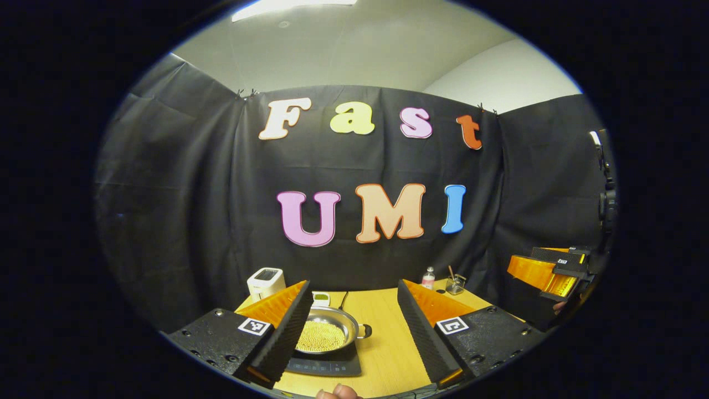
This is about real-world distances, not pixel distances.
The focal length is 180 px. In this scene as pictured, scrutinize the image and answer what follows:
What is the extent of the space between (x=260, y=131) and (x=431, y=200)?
100.5cm

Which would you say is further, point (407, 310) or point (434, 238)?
point (434, 238)

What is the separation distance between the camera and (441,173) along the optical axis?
0.835 metres

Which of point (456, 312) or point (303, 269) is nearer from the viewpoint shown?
point (456, 312)

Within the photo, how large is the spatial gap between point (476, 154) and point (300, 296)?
45.54 inches

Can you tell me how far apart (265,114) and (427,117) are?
921mm

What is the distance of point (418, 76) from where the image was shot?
1.436 m

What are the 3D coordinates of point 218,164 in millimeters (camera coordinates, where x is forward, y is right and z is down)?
(712, -723, -234)

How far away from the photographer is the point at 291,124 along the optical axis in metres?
0.815

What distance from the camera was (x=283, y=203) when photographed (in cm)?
79.3

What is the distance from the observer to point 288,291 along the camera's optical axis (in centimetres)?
11.0

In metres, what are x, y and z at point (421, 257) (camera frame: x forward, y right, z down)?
(0.859, 0.352, 0.331)

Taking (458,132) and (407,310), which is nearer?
(407,310)

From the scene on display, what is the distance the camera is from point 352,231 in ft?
2.691

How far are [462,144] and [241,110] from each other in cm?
138.1

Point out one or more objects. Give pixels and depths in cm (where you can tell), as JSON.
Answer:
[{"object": "induction cooktop", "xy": [327, 365]}, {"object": "white appliance", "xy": [266, 282], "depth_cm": 60.3}, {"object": "small bottle", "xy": [428, 277], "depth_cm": 70.1}, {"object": "pot", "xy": [328, 332]}, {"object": "worktop", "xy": [382, 327], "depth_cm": 51.6}]

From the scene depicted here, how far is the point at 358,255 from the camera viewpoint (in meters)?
0.825

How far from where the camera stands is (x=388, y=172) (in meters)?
0.822
